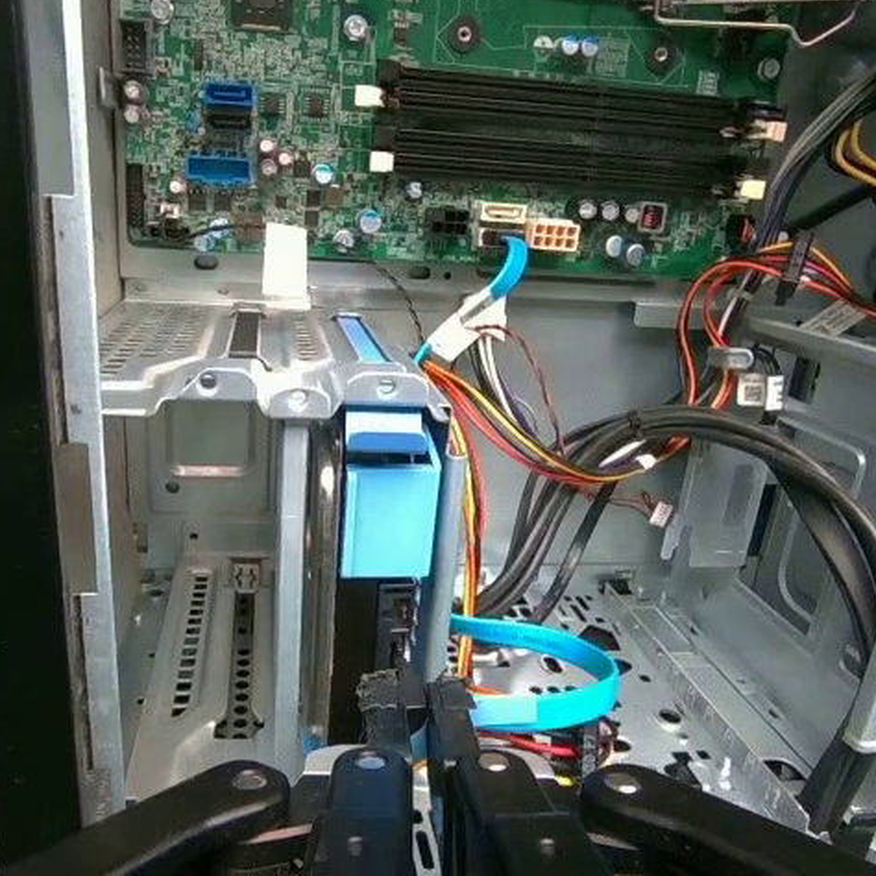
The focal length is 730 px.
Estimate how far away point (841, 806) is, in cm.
21.9
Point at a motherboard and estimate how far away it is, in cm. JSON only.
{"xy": [422, 126], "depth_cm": 26.3}
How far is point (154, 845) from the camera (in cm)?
8.9
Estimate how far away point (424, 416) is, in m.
0.166
